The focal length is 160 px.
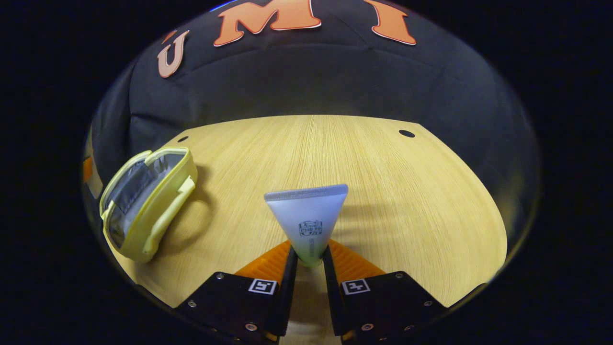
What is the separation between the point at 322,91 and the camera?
41.0cm

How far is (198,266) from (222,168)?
226mm

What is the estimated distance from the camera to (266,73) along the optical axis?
0.360 m

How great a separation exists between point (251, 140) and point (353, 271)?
39.4cm

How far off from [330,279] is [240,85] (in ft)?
1.938

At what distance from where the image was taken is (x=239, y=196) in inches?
9.06

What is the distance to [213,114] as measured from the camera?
1.622 ft

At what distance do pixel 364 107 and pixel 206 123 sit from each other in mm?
652

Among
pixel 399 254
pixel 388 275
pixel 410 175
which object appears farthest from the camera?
pixel 410 175

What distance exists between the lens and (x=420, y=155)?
0.294 metres

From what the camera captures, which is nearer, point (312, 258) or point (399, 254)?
point (312, 258)

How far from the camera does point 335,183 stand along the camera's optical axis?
0.791 feet

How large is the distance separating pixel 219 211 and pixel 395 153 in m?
0.367

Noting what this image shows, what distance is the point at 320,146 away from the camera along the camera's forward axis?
332 millimetres

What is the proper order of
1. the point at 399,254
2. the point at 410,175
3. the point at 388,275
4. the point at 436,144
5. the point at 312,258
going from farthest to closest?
the point at 436,144 → the point at 410,175 → the point at 399,254 → the point at 312,258 → the point at 388,275

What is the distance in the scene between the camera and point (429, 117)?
39.8cm

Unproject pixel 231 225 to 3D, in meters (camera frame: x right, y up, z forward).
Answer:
(-0.109, -0.077, 0.186)

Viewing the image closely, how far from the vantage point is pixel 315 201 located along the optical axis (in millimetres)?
76

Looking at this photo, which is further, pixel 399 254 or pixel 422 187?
pixel 422 187

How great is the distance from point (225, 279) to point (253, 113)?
1.888ft

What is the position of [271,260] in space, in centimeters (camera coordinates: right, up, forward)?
(-2.9, -7.2, 10.0)

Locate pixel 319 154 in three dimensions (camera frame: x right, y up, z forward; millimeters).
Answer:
(20, 53, 307)

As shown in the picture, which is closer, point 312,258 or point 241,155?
point 312,258
